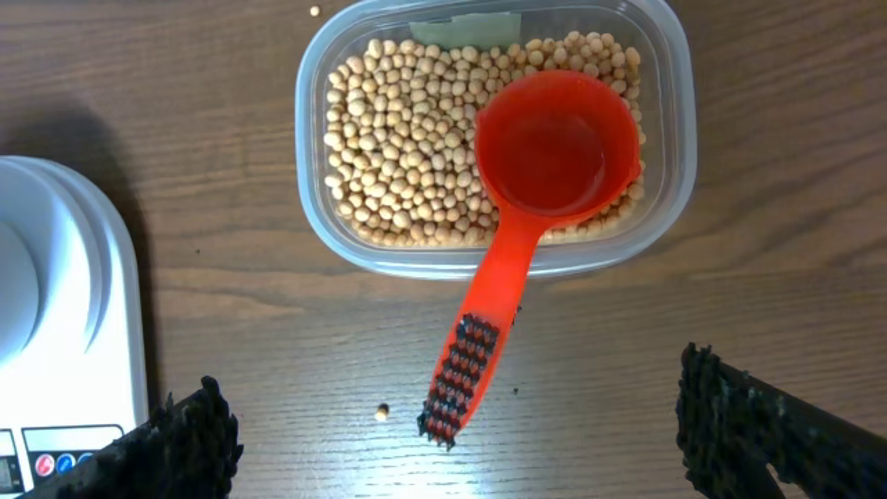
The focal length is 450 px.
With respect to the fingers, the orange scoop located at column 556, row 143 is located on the right.
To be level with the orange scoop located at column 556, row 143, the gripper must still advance 0.120 m.
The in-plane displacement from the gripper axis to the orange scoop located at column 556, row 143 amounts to 0.049 m to the right and 0.032 m up.
